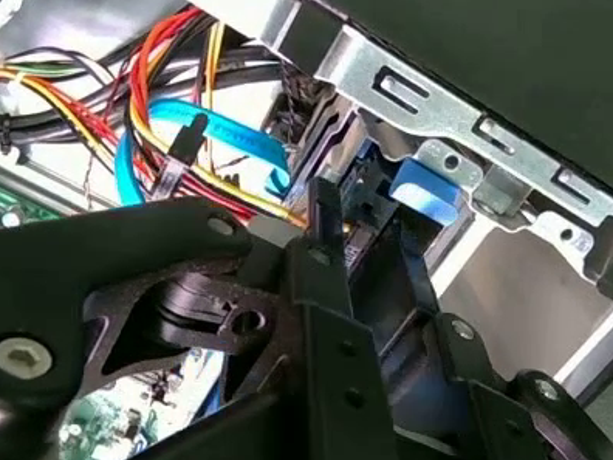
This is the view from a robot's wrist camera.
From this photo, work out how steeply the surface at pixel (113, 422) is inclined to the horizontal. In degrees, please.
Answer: 3 deg
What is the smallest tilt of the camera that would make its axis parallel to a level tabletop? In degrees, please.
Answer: 69 deg
